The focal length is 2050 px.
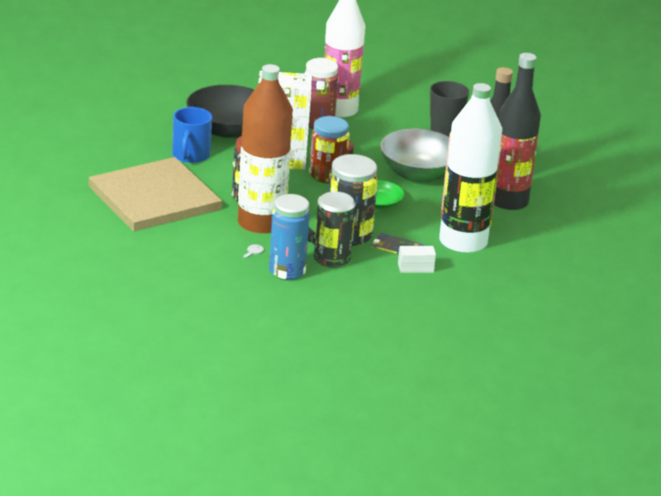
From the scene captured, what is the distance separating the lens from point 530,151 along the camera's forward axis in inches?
149.52

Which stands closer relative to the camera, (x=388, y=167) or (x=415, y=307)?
(x=415, y=307)

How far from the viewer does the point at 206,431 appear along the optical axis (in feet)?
10.481

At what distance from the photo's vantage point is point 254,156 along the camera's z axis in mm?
3639

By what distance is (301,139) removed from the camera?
3.894 metres

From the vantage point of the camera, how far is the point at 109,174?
382.1 centimetres

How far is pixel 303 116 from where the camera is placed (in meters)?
3.868

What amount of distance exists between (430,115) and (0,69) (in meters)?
0.894

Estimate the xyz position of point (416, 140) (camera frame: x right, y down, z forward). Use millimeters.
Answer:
(168, -210, 3990)

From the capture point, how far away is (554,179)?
3965 millimetres

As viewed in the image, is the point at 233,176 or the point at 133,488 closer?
the point at 133,488

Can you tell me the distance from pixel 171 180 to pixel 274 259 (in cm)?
34.7

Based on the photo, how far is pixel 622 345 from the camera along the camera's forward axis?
3484 millimetres

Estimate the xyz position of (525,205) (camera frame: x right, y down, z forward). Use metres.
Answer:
(0.366, -0.080, 3.862)

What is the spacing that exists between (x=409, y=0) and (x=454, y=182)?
1.075 metres

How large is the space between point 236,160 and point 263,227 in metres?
0.142

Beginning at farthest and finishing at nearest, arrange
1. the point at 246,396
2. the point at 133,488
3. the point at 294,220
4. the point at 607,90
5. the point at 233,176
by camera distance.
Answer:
the point at 607,90
the point at 233,176
the point at 294,220
the point at 246,396
the point at 133,488
